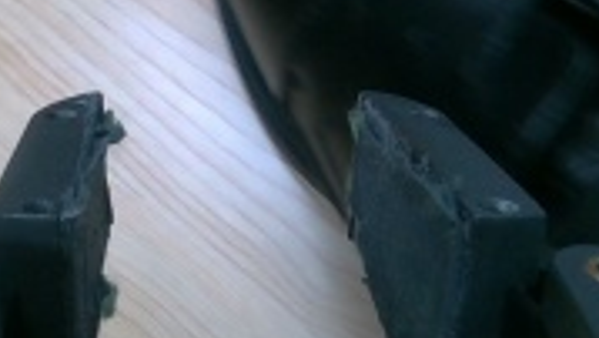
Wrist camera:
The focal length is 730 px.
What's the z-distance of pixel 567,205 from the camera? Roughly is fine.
Approximately 10 cm.
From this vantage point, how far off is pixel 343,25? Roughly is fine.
Maybe 16 cm.
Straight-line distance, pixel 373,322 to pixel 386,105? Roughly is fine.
Roughly 12 cm in a straight line.
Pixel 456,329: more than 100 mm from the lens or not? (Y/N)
N
